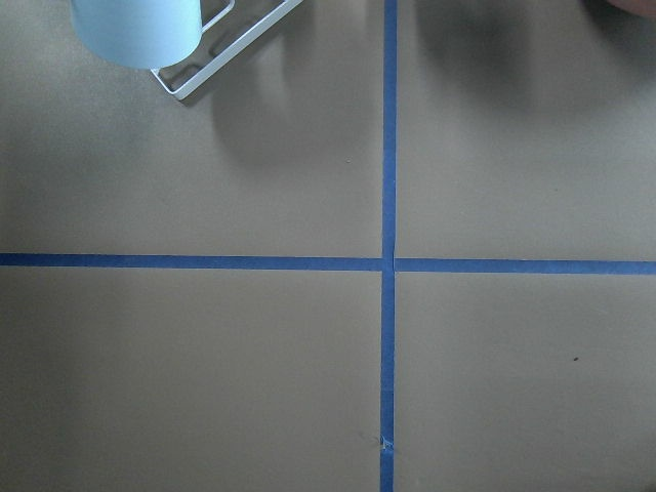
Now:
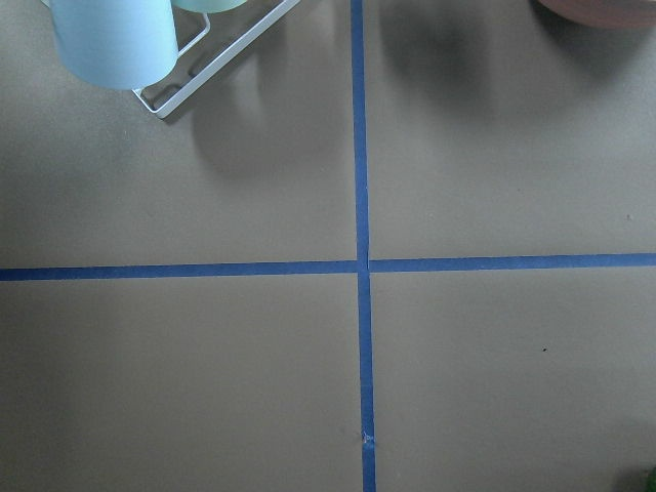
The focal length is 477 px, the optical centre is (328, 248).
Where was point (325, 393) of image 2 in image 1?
[343, 395]
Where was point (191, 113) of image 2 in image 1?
[211, 95]
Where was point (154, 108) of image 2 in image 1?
[172, 89]
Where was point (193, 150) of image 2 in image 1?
[212, 135]
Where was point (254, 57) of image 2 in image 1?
[280, 38]
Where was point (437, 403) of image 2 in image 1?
[460, 410]
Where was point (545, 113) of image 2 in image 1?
[588, 108]
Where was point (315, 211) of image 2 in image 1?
[339, 205]
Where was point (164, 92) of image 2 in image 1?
[183, 72]
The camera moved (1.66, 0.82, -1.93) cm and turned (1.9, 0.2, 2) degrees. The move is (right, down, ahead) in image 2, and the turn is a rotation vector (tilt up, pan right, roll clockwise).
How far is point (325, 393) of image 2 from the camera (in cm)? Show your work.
In image 1: (343, 395)
Lens distortion: small
With the camera's turn undone = (343, 395) rotated by (-1.9, -0.2, -2) degrees = (347, 412)
Shift in x = 347 - 325 = 22 px
Pixels from centre = 347 - 328 = 19 px
Depth = (focal length * move right - pixels from centre * move ahead) / shift = (477 * 1.66 - 19 * (-1.93)) / 22 = (791.82 - (-36.67)) / 22 = 828.49 / 22 = 37.7 cm
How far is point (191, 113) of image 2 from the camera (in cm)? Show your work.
In image 1: (211, 95)
Lens distortion: small
With the camera's turn undone = (211, 95) rotated by (-1.9, -0.2, -2) degrees = (205, 116)
Shift in x = 205 - 191 = 14 px
Pixels from centre = 205 - 328 = -123 px
Depth = (focal length * move right - pixels from centre * move ahead) / shift = (477 * 1.66 - (-123) * (-1.93)) / 14 = (791.82 - 237.39) / 14 = 554.43 / 14 = 39.6 cm
